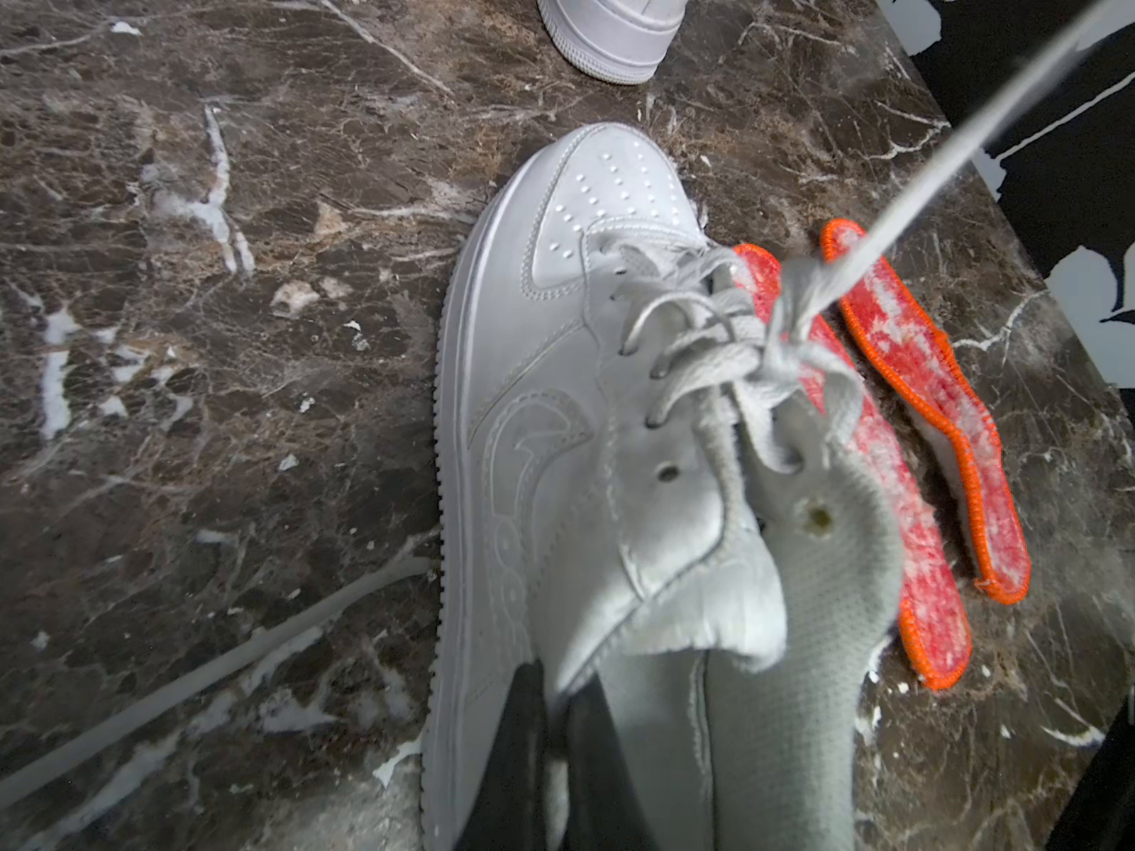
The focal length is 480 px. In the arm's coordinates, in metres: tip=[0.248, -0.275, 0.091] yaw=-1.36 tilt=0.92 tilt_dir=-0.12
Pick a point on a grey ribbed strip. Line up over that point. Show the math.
Grey ribbed strip: at (39, 772)
Where the gripper would land: (508, 672)
Gap right in the image ≈ -0.103 m
Gap up in the image ≈ -0.022 m
Image right, in the arm's axes = (cos(yaw), sin(yaw)) = (cos(-1.36), sin(-1.36)) = (0.209, -0.978)
Image up, in the arm's axes = (-sin(yaw), cos(yaw)) = (0.978, 0.209)
Move = gap right * image right + gap up * image up = -0.103 * (0.209, -0.978) + (-0.022) * (0.978, 0.209) = (-0.043, 0.096) m
Target = tip + move = (0.248, -0.275) + (-0.043, 0.096) = (0.205, -0.179) m
Length of the move = sqrt((-0.043)^2 + 0.096^2) = 0.105 m
Lined up before the move (within 0.02 m)? 0.105 >= 0.02, so no
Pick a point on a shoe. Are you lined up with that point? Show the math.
Shoe: at (611, 37)
Where the gripper would land: (508, 672)
Gap right in the image ≈ 0.058 m
Gap up in the image ≈ 0.283 m
Image right, in the arm's axes = (cos(yaw), sin(yaw)) = (cos(-1.36), sin(-1.36)) = (0.209, -0.978)
Image up, in the arm's axes = (-sin(yaw), cos(yaw)) = (0.978, 0.209)
Move = gap right * image right + gap up * image up = 0.058 * (0.209, -0.978) + 0.283 * (0.978, 0.209) = (0.289, 0.002) m
Target = tip + move = (0.248, -0.275) + (0.289, 0.002) = (0.537, -0.273) m
Length of the move = sqrt(0.289^2 + 0.002^2) = 0.289 m
Lined up (within 0.02 m)? 0.289 >= 0.02, so no
